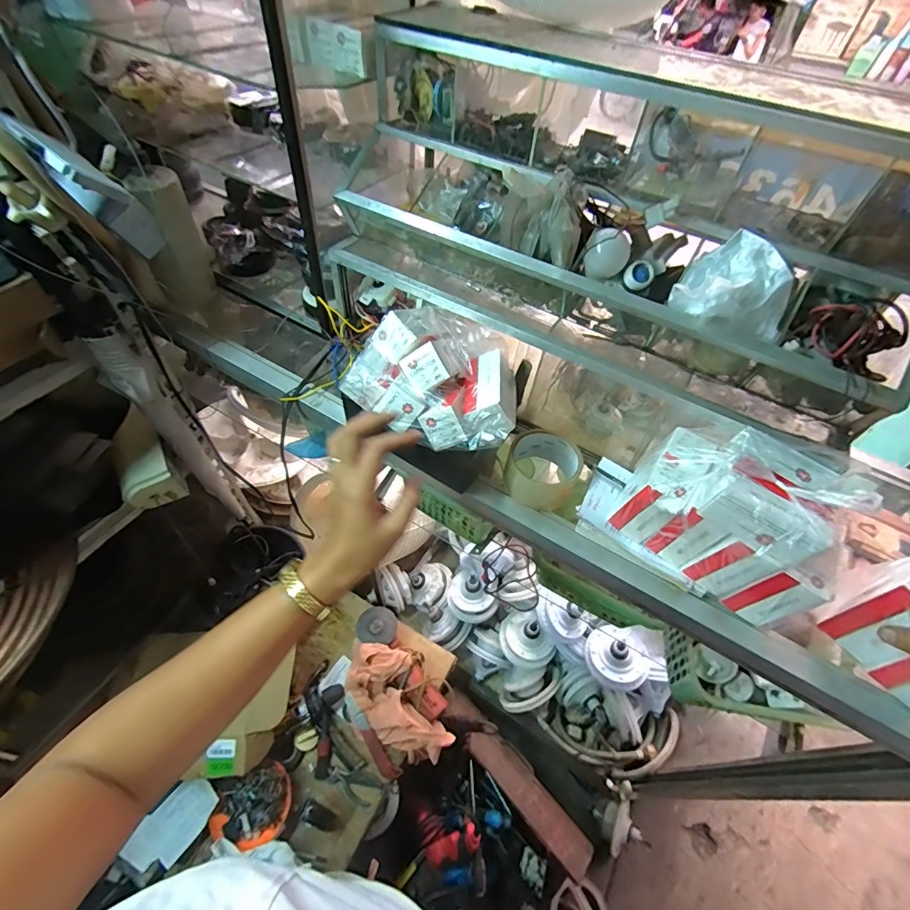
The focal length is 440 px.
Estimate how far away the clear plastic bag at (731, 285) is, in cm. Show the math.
Edges: (685, 269), (787, 305)
Actual span: about 10.0 cm
Apparent span = sqrt((787 - 685)^2 + (305 - 269)^2) = 108 px
Depth = focal length * actual span / apparent span = 440 * 10.0 / 108 = 40.7 cm
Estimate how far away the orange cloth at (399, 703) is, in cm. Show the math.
Edges: (357, 643), (437, 762)
Actual span: about 32.4 cm
Apparent span = sqrt((437 - 357)^2 + (762 - 643)^2) = 143 px
Depth = focal length * actual span / apparent span = 440 * 32.4 / 143 = 99.7 cm
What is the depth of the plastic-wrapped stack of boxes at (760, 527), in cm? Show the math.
Edges: (631, 476), (834, 584)
Actual span: about 22.4 cm
Apparent span = sqrt((834 - 631)^2 + (584 - 476)^2) = 230 px
Depth = focal length * actual span / apparent span = 440 * 22.4 / 230 = 42.9 cm
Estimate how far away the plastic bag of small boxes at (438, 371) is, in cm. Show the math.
Edges: (363, 346), (515, 426)
Actual span: about 19.3 cm
Apparent span = sqrt((515 - 363)^2 + (426 - 346)^2) = 172 px
Depth = focal length * actual span / apparent span = 440 * 19.3 / 172 = 49.4 cm
